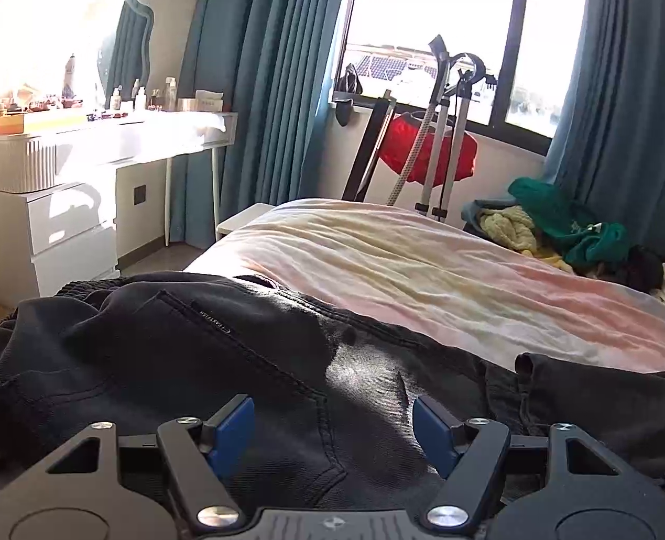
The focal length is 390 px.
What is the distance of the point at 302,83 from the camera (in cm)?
172.2

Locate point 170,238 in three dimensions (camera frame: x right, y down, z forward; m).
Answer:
(-0.924, -0.194, 2.101)

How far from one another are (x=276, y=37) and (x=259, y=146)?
580mm

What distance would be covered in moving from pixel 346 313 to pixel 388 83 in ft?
6.144

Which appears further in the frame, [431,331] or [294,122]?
[294,122]

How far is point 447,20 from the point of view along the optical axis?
167.9 centimetres

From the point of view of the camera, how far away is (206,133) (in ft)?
5.139

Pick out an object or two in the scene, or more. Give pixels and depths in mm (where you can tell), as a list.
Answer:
- bed [382, 258]: 598 mm
- black denim trousers [172, 363]: 244 mm
- garment steamer [458, 138]: 1195 mm
- window [435, 23]
- dressing table [120, 138]: 1072 mm

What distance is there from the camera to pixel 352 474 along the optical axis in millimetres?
205

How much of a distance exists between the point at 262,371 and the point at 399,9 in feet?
6.950

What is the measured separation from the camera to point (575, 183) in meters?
1.554

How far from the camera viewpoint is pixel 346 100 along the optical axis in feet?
5.888

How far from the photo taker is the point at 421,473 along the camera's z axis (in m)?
0.222

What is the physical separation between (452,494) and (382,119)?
1.104m

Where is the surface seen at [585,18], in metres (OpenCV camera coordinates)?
(1.165, -1.227, 1.257)

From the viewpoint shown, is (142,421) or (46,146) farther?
(46,146)

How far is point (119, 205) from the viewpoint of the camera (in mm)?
1681

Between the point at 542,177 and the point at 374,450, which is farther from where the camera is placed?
the point at 542,177
